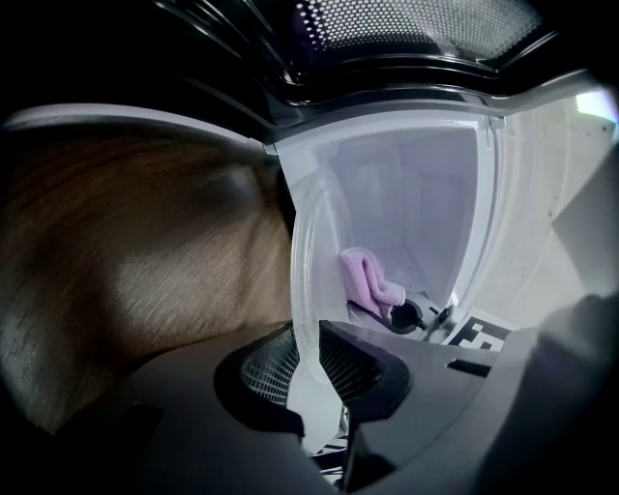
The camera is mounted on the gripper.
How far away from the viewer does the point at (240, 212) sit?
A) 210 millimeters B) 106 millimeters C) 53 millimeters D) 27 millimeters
B) 106 millimeters
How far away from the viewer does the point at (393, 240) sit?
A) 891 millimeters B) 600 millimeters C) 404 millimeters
C) 404 millimeters
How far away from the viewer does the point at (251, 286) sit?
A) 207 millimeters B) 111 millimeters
B) 111 millimeters
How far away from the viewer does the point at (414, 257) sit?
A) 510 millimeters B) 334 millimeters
B) 334 millimeters
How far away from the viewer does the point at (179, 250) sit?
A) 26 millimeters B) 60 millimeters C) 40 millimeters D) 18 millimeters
B) 60 millimeters
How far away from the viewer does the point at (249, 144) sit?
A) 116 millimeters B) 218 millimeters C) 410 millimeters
A) 116 millimeters
